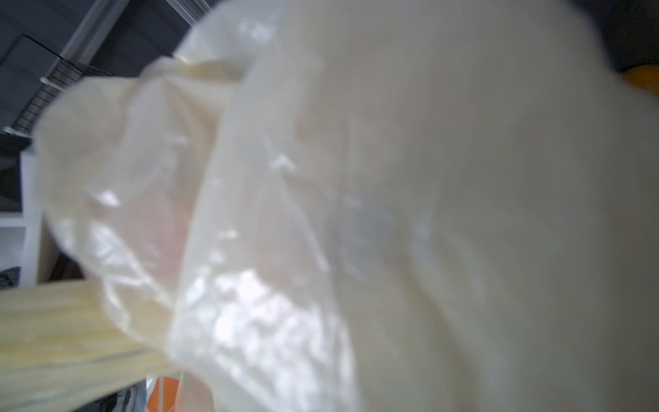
<question>Of pixel 315,319 and pixel 100,50, which lies nearer to the camera?
A: pixel 315,319 B: pixel 100,50</question>
<answer>A</answer>
<question>Measure how far pixel 162,15 and pixel 315,319 are from each other.
A: 65.9 centimeters B: 36.4 centimeters C: 119.2 centimeters</question>
<answer>A</answer>
<question>At what distance from the camera does pixel 128,43 appear?
A: 25.1 centimeters B: 45.6 centimeters C: 83.1 centimeters D: 13.8 centimeters</question>
<answer>B</answer>
<question>How far from the camera would you say pixel 162,15 is?
A: 48.5 centimeters B: 24.0 centimeters</question>
<answer>A</answer>
<question>How far away from the viewer does pixel 345,361 sit?
A: 1.2 centimeters B: 3.9 centimeters C: 2.2 centimeters D: 7.2 centimeters</question>
<answer>D</answer>
<question>How much more distant than pixel 309,340 is pixel 173,27?
A: 42.7 centimeters B: 196.9 centimeters C: 91.7 centimeters</question>
<answer>A</answer>
